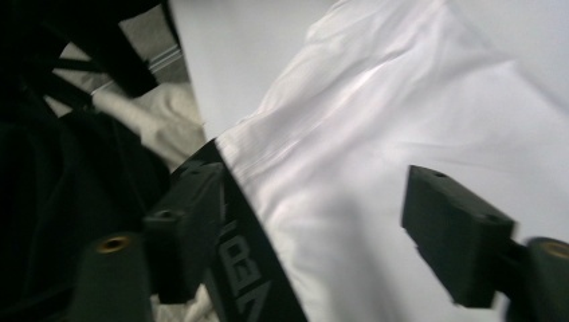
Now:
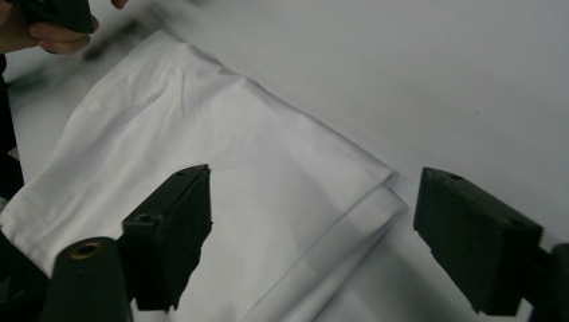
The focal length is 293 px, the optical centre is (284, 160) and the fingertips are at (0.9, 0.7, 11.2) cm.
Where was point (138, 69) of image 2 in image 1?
[390, 14]
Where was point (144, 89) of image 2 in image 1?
[387, 40]
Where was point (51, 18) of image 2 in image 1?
out of view
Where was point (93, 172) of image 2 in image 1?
[314, 119]
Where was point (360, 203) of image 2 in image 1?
out of view
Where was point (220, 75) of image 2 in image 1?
[486, 50]
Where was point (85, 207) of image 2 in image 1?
[298, 155]
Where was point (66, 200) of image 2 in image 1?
[282, 143]
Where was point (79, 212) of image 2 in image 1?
[292, 159]
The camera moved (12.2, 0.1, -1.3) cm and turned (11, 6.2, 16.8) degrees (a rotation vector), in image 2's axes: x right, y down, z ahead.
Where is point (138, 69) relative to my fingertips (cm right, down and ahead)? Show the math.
Match in image 1: (390, 14)
Lens distortion: small
Corrected for the turn = (390, 14) rotated by (-11, -6.2, -16.8) degrees = (315, 64)
Disparity in x = 315 − 138 = 177 px
Pixels from centre = 315 − 284 = 31 px
Depth = (focal length × move right − pixels from centre × move ahead) ÷ disparity = (293 × 12.2 − 31 × (-1.3)) ÷ 177 = (3574.6 − (-40.3)) ÷ 177 = 3614.9 ÷ 177 = 20.4 cm
Right of the camera ≈ -10.2 cm
Down from the camera ≈ -6.5 cm
From the fingertips = (right, down, depth) − fingertips = (-10.2, -6.5, 20.4) − (0.9, 0.7, 11.2) = (-11.1, -7.2, 9.2) cm
If I closed now, would that point be between the fingertips? no
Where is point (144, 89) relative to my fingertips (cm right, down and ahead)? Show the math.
Match in image 1: (387, 40)
Lens distortion: small
Corrected for the turn = (387, 40) rotated by (-11, -6.2, -16.8) degrees = (320, 85)
Disparity in x = 320 − 144 = 176 px
Pixels from centre = 320 − 284 = 36 px
Depth = (focal length × move right − pixels from centre × move ahead) ÷ disparity = (293 × 12.2 − 36 × (-1.3)) ÷ 176 = (3574.6 − (-46.8)) ÷ 176 = 3621.4 ÷ 176 = 20.6 cm
Right of the camera = (x − centre x) × depth ÷ focal length = (144 − 284) × 20.6 ÷ 293 = -9.8 cm
Down from the camera = (y − centre y) × depth ÷ focal length = (89 − 160) × 20.6 ÷ 293 = -5.0 cm
From the fingertips = (right, down, depth) − fingertips = (-9.8, -5.0, 20.6) − (0.9, 0.7, 11.2) = (-10.7, -5.7, 9.4) cm
If I closed now, would that point be between the fingertips? no
